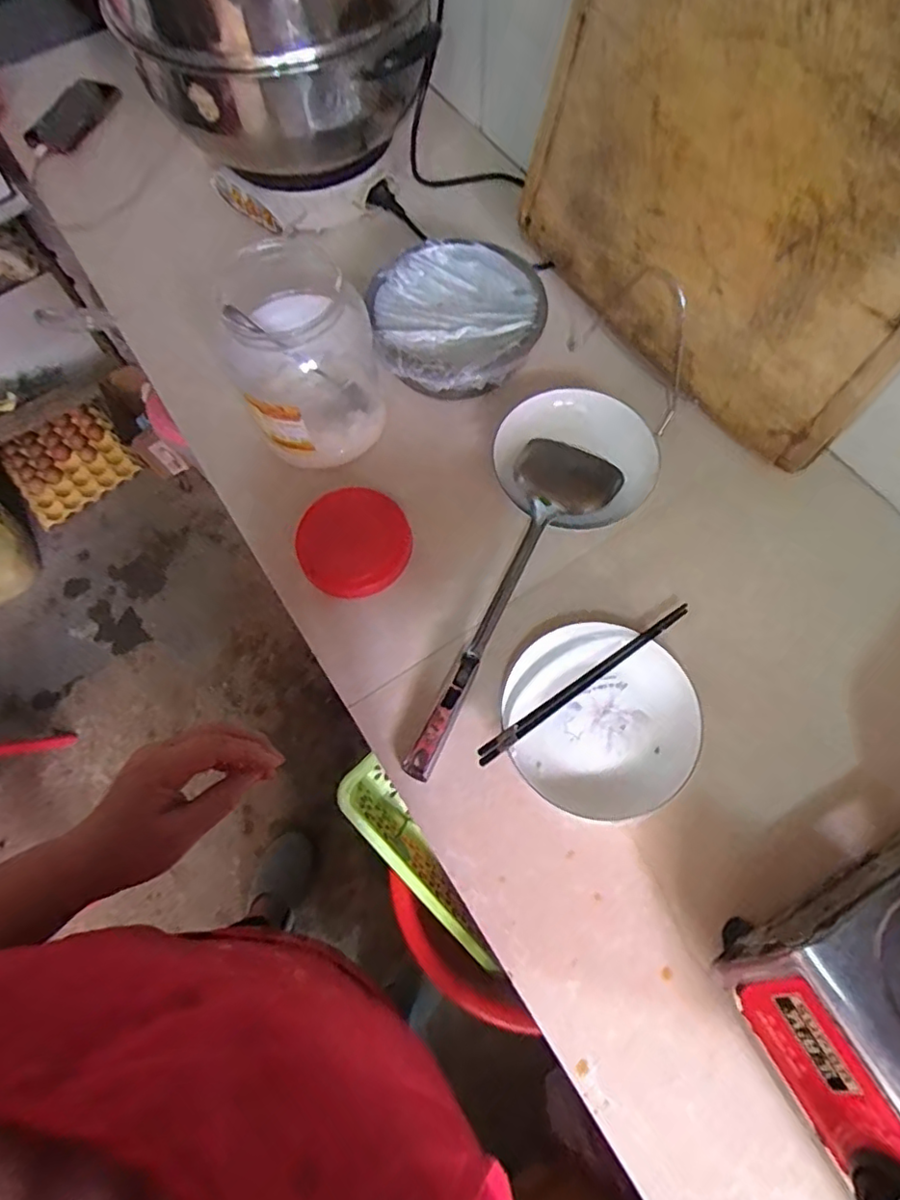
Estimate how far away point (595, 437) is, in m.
0.605
